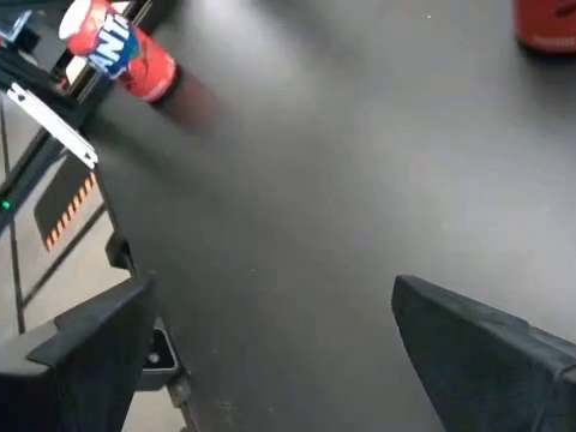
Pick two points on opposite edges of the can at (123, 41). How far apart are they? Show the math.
Real span ≈ 6.3 cm
Endpoints: (101, 71), (135, 26)
Span in pixels = √((135 - 101)² + (71 - 26)²) = 56 px
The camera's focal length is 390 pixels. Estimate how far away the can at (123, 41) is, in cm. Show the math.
Distance = focal length · real span / span in pixels = 390 · 6.3 / 56 = 43.9 cm
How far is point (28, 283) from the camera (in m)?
2.369
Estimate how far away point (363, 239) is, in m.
0.268
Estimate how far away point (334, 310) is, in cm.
26.5
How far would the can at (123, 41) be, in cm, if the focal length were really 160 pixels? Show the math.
Distance = focal length · real span / span in pixels = 160 · 6.3 / 56 = 18.0 cm
